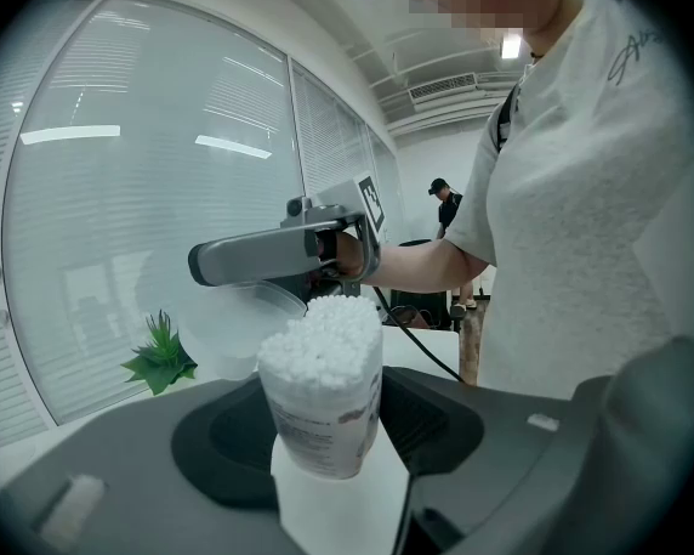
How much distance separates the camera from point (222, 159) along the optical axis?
0.488 meters

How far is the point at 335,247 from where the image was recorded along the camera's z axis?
0.159 meters

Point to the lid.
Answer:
(232, 326)

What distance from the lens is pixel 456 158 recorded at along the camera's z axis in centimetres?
231.1

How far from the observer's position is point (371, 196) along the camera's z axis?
0.593 ft

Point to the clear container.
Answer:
[326,420]

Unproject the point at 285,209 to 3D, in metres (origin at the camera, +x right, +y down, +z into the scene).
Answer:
(-0.261, -0.295, 0.736)

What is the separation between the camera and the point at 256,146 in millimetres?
598

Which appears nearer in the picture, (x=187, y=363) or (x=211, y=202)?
(x=187, y=363)

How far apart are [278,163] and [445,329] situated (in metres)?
1.461

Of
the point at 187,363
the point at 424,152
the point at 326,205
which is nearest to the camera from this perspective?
the point at 326,205

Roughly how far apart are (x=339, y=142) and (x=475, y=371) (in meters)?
2.069

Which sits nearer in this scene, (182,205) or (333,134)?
(182,205)

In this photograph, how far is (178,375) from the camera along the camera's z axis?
19.6 centimetres

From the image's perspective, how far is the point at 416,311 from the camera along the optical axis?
102.1 cm

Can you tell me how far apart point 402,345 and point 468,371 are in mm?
1353

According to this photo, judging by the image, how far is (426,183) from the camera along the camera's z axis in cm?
253.2

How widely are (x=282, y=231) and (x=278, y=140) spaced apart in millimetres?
876

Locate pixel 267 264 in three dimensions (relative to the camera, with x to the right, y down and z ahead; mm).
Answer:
(-49, -8, 108)
